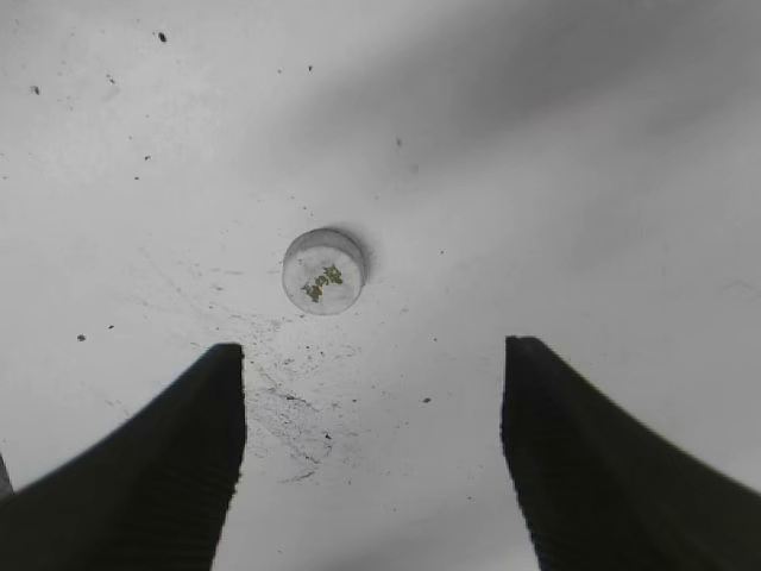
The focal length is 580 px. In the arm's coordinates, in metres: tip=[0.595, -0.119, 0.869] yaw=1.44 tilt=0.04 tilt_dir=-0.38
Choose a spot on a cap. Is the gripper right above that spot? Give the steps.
Cap: pixel (325, 269)
Spot straight below the gripper: (375, 216)
Gap right in the image ≈ -0.017 m
Gap up in the image ≈ -0.015 m
Image right, in the arm's axes = (cos(yaw), sin(yaw)) = (cos(1.44), sin(1.44)) = (0.130, 0.991)
Image up, in the arm's axes = (-sin(yaw), cos(yaw)) = (-0.991, 0.130)
Move = gap right × image right + gap up × image up = -0.017 × (0.130, 0.991) + (-0.015) × (-0.991, 0.130) = (0.013, -0.019) m
New position = tip + move = (0.595, -0.119) + (0.013, -0.019) = (0.608, -0.138) m
Distance to move = √(0.013² + (-0.019)²) = 0.023 m
Lined up (within 0.02 m)? 0.023 ≥ 0.02, so no
